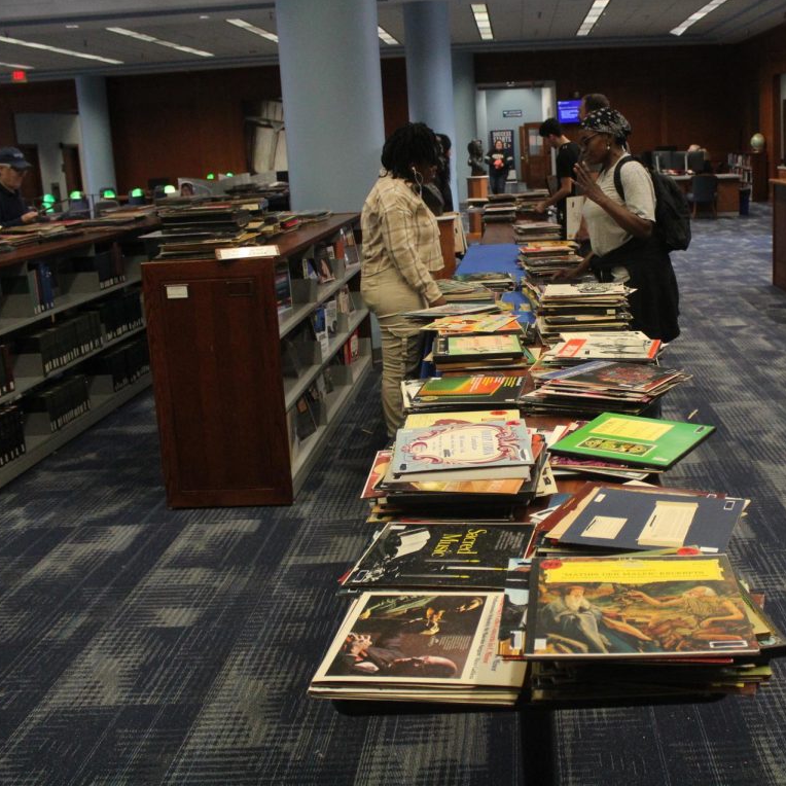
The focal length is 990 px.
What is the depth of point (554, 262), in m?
4.84
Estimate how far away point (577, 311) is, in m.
3.40
